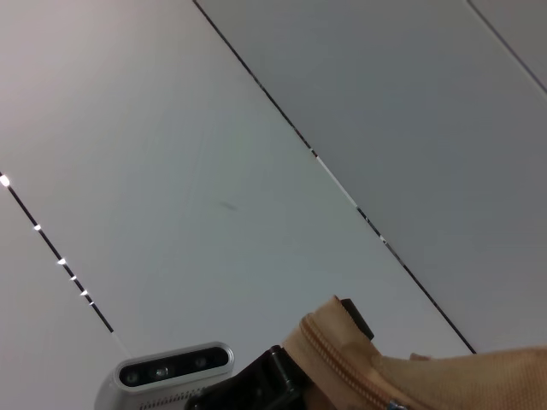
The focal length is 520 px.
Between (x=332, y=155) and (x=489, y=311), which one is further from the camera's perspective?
(x=332, y=155)

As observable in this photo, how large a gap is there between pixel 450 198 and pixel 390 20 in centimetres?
22.2

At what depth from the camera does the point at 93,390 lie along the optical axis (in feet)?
2.275

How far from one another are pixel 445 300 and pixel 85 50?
0.664 meters

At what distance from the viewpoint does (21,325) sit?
699mm

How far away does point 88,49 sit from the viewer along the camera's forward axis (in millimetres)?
808

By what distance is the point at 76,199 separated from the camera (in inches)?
29.54

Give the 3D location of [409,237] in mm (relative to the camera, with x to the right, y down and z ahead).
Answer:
(188, 46, 747)

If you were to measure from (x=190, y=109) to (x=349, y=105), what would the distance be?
0.267 m

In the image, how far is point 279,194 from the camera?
802 mm

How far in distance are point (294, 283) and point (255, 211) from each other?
124 mm

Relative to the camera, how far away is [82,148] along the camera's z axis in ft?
2.525

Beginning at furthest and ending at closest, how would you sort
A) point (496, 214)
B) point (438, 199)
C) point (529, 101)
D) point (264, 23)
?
point (264, 23) → point (438, 199) → point (496, 214) → point (529, 101)

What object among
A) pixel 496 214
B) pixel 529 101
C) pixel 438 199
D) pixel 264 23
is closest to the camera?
pixel 529 101

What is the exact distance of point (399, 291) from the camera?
796 mm

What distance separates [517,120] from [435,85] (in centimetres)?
9.3

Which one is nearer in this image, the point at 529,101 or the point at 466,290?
the point at 529,101

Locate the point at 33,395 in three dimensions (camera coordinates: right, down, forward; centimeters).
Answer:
(-32.0, 24.7, 68.1)

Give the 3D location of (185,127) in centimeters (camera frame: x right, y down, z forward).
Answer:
(-14.5, -12.2, 80.4)

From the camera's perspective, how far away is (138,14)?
83.5cm

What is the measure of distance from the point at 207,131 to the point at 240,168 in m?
0.079

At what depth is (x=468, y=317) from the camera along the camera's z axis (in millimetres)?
746
